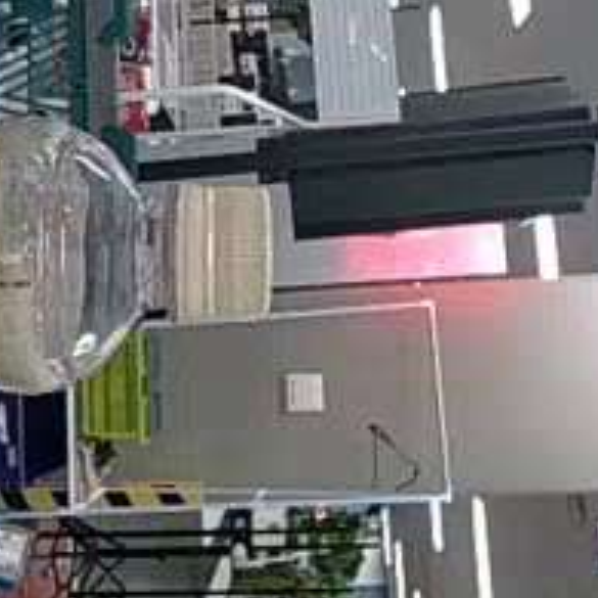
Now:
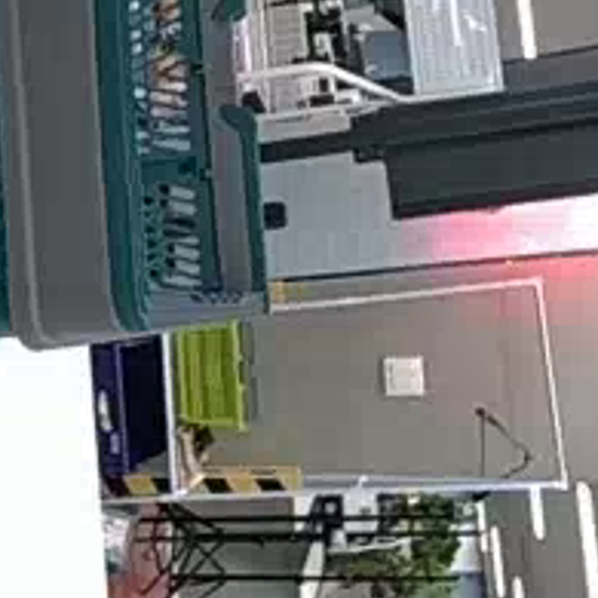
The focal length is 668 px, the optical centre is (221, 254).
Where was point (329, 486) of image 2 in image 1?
[230, 500]
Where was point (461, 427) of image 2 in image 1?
[355, 443]
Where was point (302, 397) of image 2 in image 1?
[206, 411]
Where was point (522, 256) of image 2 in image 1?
[426, 278]
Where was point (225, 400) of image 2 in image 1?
[128, 414]
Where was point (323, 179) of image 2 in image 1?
[228, 198]
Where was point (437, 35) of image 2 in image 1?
[340, 66]
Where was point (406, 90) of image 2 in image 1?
[310, 116]
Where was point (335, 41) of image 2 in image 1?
[261, 62]
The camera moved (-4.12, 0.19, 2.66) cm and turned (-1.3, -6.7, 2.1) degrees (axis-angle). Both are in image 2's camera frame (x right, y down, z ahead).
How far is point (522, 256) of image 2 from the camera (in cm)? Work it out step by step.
Match in image 1: (426, 278)
Lens distortion: small
Corrected for the turn = (426, 278) rotated by (1.3, 6.7, -2.1) degrees = (515, 254)
Disparity in x = 515 - 522 = -7 px, too small to triangulate
Estimated depth ≈ 215.9 cm
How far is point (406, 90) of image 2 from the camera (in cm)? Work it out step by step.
Match in image 1: (310, 116)
Lens distortion: small
Corrected for the turn = (310, 116) rotated by (1.3, 6.7, -2.1) degrees = (386, 92)
Disparity in x = 386 - 406 = -20 px
Pixels from centre = 386 - 221 = 165 px
Depth = (focal length · move right - pixels from centre · move ahead) / disparity = (668 · (-4.12) - 165 · 2.66) / (-20) = (-2752.16 - 438.9) / (-20) = -3191.06 / (-20) = 159.6 cm
